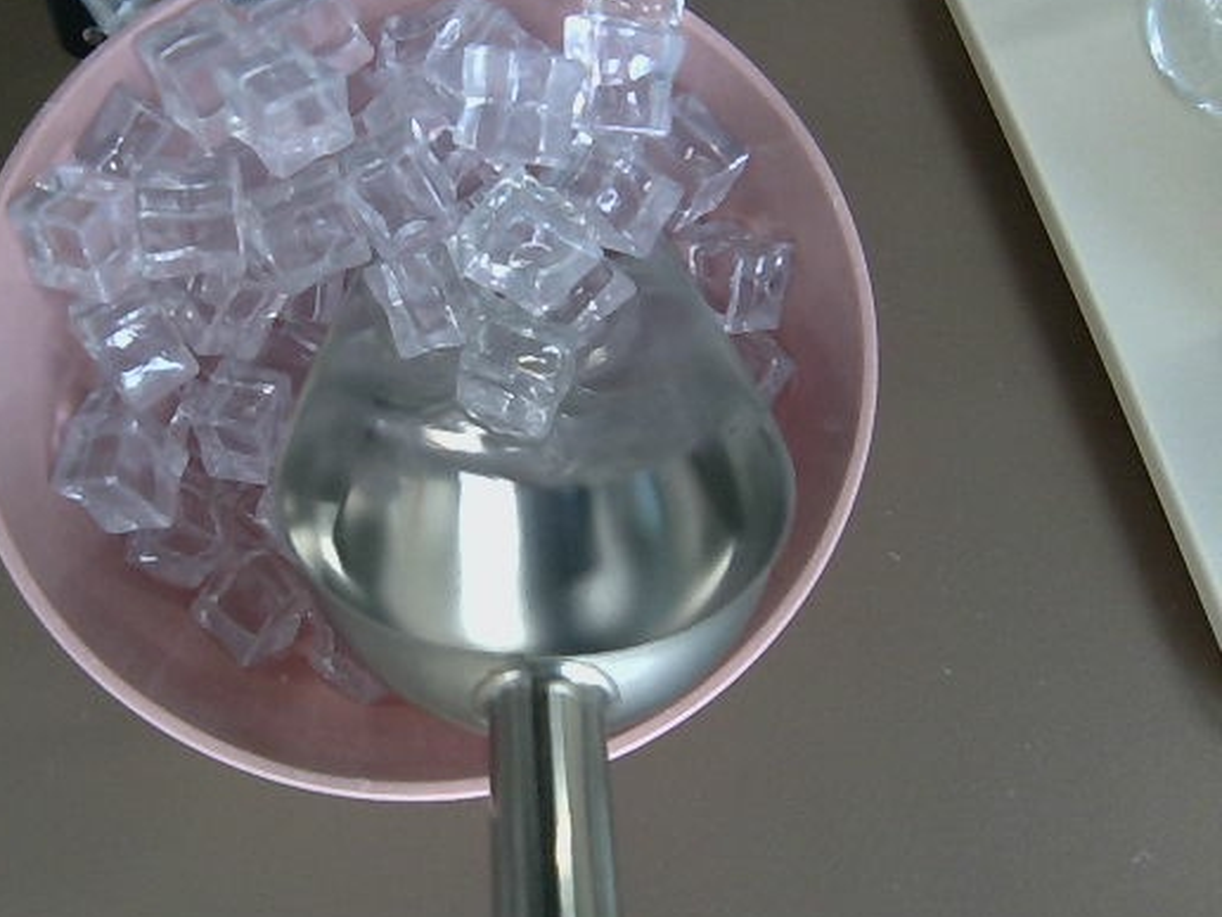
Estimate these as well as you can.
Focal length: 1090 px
### Any idea how wide the ice at (119, 463) is, in cm?
Approximately 3.1 cm

### Find the distance between the scoop and the camera. I need it in cm.
Approximately 14.7 cm

### What distance separates the ice at (119, 463) from the camera, in cm?
Approximately 25.8 cm

